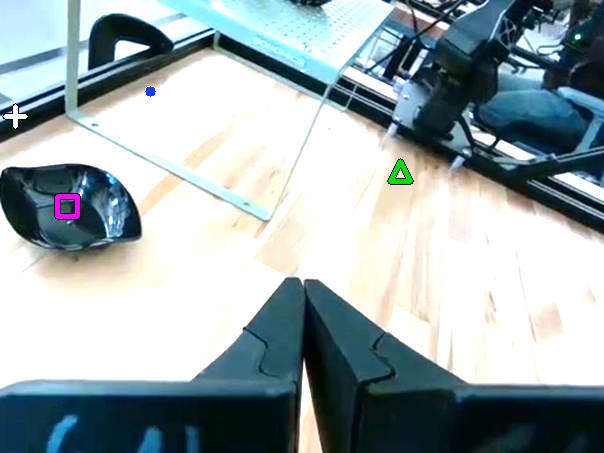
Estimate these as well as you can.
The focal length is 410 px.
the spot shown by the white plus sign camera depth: 329 mm.
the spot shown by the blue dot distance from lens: 466 mm.
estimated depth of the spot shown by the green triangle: 540 mm.
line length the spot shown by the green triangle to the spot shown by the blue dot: 326 mm.
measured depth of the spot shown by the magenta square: 288 mm.
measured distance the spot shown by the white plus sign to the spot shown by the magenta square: 115 mm.
